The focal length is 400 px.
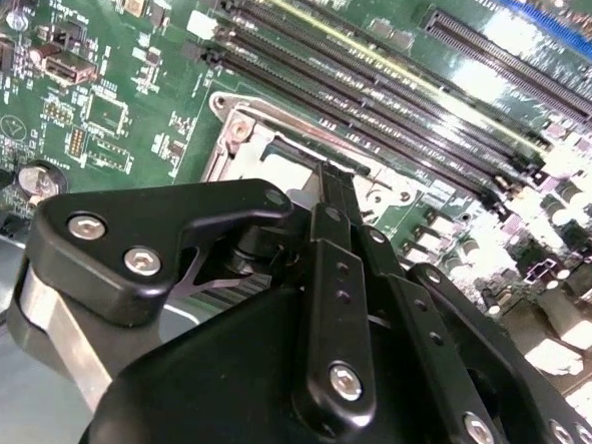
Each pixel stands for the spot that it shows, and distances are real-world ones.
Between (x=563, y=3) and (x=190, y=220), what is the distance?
115 mm

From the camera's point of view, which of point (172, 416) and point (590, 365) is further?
point (590, 365)

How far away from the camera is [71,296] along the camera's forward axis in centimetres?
7.0

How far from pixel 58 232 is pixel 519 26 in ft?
0.544

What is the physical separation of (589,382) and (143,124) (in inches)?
9.54

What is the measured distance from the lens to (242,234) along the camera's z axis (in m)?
0.109

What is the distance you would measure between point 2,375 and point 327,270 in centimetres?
15.7

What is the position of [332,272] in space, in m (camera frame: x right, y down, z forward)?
(0.008, 0.012, 0.092)

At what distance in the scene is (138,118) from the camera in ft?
0.583

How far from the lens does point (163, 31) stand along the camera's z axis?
15.7 cm

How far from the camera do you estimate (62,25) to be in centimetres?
15.9

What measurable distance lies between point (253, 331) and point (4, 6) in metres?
0.161

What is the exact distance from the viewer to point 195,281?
103 millimetres

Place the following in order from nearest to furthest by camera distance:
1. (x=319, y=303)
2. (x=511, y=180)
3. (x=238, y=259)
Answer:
1. (x=319, y=303)
2. (x=238, y=259)
3. (x=511, y=180)

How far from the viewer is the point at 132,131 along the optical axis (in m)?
0.181

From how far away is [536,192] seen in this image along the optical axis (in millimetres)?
164

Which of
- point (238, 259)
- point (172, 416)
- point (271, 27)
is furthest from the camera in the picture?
point (271, 27)

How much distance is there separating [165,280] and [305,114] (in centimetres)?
11.6

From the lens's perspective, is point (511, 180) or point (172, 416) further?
point (511, 180)

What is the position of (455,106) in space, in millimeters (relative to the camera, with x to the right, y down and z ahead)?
(66, -48, 162)

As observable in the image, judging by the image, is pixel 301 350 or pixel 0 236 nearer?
pixel 301 350

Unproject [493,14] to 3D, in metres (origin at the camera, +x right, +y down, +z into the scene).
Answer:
(0.073, -0.077, 0.145)

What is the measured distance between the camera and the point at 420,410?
72 mm
